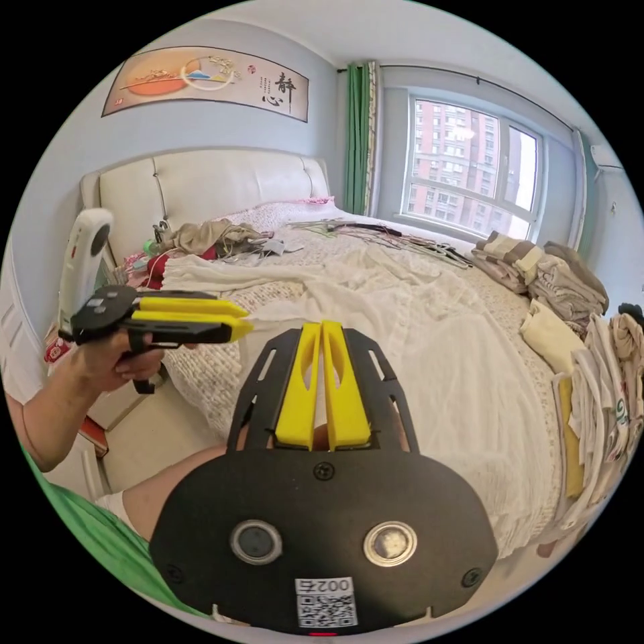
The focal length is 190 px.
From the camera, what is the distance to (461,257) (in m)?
0.844

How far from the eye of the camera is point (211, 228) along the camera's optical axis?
62.8 cm

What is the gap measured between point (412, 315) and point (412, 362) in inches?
6.10

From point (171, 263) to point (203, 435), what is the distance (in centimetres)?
75.9

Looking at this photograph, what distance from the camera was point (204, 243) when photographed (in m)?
0.604

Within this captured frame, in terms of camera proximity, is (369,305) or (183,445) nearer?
(369,305)

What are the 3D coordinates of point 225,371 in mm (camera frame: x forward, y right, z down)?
(303, -176, 79)

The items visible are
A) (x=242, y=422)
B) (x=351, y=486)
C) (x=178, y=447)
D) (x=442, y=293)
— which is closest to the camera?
(x=351, y=486)

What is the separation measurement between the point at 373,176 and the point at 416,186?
62.6 cm

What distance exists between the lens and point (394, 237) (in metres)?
1.079

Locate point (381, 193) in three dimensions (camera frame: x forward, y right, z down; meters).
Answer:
(2.051, 0.754, -1.747)

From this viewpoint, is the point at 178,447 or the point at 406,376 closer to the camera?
the point at 406,376

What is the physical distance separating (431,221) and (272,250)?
7.316 feet

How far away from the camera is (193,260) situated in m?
0.526

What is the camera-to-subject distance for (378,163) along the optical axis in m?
1.725

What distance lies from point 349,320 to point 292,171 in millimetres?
1672

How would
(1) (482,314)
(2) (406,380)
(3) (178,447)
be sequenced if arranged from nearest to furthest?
1. (2) (406,380)
2. (1) (482,314)
3. (3) (178,447)

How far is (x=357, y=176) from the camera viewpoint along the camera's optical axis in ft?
6.208

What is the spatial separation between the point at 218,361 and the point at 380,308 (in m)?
0.364

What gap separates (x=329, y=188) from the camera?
6.399 ft

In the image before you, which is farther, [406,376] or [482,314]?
[482,314]

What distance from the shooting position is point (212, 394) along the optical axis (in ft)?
0.944

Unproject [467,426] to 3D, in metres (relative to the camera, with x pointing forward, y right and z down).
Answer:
(0.206, 0.211, 0.147)
